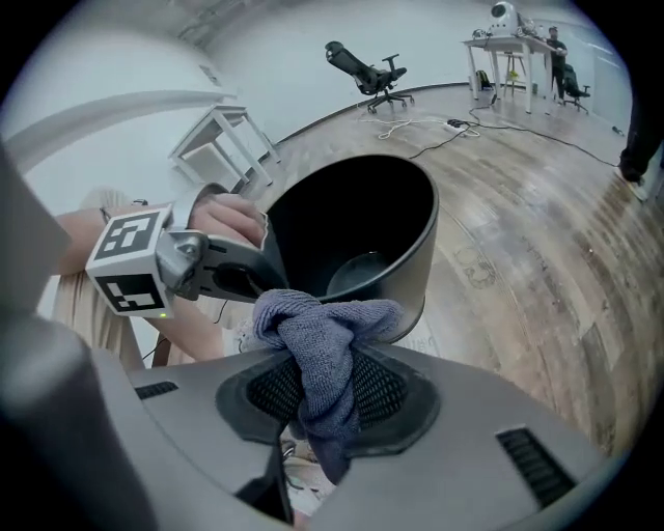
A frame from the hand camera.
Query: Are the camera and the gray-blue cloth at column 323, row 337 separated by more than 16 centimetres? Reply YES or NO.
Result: NO
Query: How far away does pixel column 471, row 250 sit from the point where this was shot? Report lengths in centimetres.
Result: 29 centimetres from the camera.
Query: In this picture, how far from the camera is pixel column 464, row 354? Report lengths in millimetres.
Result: It's 204 millimetres away.
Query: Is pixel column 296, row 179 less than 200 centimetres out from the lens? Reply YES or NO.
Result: YES
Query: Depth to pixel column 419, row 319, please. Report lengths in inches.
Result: 11 inches, roughly.
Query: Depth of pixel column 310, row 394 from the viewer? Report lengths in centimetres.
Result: 8 centimetres or so.
